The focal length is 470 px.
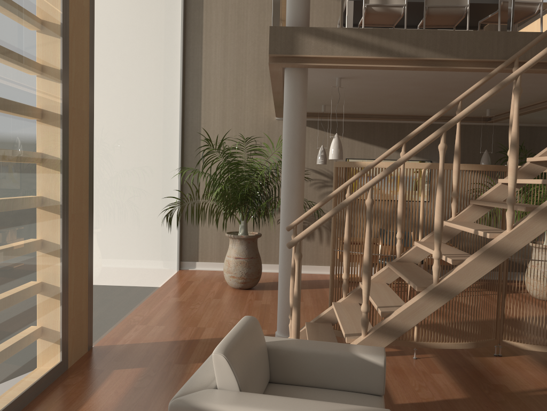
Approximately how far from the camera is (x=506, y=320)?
518 centimetres

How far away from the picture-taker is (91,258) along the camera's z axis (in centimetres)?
397

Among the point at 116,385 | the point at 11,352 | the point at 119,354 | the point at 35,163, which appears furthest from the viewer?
the point at 119,354

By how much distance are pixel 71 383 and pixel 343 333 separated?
1942 mm

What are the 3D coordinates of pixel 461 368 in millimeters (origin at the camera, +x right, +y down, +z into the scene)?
(1514, 1307, 3808)

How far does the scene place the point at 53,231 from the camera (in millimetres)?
3290

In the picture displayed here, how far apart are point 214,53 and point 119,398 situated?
5.48m

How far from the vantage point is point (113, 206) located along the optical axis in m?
4.48

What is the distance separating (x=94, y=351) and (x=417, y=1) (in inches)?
182

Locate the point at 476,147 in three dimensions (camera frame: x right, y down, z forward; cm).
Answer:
(312, -89, 726)

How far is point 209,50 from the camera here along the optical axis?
7.26 metres

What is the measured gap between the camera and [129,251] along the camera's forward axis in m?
4.97

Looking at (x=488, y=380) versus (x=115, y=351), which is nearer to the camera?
(x=488, y=380)

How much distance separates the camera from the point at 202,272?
7285mm

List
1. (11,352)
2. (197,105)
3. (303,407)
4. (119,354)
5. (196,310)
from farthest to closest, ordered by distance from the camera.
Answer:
(197,105)
(196,310)
(119,354)
(11,352)
(303,407)

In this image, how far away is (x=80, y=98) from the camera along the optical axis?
12.0 ft

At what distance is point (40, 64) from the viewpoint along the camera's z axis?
3052 mm

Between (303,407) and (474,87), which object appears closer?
(303,407)

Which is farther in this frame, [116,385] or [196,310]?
[196,310]

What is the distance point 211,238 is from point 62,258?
404 cm

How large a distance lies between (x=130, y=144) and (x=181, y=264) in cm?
299

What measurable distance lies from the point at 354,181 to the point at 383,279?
810mm

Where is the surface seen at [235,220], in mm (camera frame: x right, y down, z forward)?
(-589, 238, 7414)
